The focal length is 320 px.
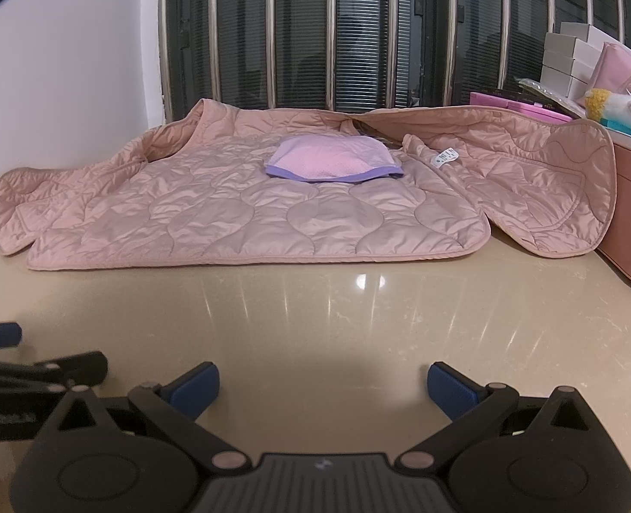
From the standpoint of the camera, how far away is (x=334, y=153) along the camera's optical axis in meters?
0.389

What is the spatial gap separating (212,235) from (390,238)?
0.149 meters

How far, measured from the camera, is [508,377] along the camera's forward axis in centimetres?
14.3

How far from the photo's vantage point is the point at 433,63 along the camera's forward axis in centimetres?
65.1

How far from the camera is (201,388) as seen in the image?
4.36 inches

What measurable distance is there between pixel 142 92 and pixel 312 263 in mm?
845

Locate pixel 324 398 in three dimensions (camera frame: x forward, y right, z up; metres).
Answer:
(0.142, 0.004, -0.067)

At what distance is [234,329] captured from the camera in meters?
0.182

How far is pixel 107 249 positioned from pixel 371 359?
0.249 m

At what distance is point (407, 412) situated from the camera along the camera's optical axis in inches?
5.23

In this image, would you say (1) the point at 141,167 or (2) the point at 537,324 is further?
(1) the point at 141,167

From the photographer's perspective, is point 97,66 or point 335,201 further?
point 97,66

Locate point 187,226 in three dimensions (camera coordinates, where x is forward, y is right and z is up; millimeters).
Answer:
(282, -119, 29)

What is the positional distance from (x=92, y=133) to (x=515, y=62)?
990mm

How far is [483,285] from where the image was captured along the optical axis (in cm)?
21.4

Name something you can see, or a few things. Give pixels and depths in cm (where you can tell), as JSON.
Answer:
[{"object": "white wall", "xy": [67, 86]}, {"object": "pink quilted jacket", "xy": [248, 207], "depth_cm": 31.4}, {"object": "plush toy", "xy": [623, 112]}, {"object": "barred window", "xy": [347, 43]}, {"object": "beige table", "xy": [326, 323], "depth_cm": 18.5}]

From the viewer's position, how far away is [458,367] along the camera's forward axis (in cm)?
15.3
